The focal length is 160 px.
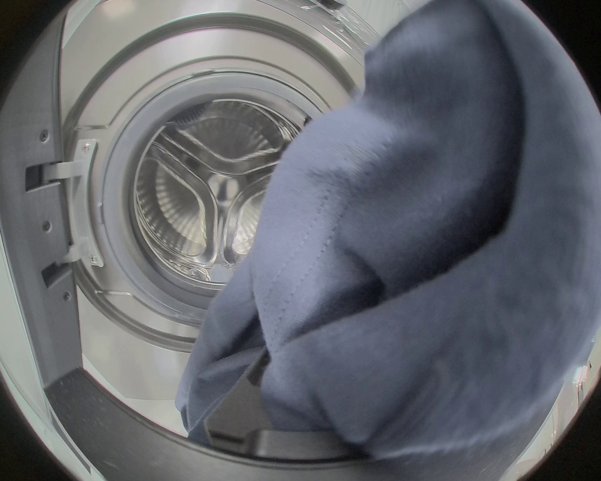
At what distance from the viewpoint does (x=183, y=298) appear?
189 mm

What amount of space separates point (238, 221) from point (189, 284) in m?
0.265

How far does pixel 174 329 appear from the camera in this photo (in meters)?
0.173

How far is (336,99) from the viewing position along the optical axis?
0.170 metres

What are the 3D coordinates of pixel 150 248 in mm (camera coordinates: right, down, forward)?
(-221, 12, 188)

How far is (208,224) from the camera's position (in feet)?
1.363

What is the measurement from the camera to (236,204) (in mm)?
426

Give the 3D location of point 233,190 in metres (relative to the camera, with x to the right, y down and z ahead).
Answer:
(-0.179, -0.134, 0.406)

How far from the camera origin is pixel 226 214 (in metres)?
0.425

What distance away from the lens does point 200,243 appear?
42.6 cm

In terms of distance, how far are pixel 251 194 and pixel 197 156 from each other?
0.176 meters

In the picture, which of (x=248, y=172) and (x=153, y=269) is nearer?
(x=153, y=269)

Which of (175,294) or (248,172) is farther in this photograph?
(248,172)

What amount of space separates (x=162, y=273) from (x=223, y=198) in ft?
0.874

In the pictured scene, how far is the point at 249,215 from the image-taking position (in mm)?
472

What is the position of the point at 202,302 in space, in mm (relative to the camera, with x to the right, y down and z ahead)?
(-146, 93, 212)

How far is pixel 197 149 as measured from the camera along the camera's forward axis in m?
0.324

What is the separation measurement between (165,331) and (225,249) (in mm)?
327

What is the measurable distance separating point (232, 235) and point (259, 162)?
0.749 ft
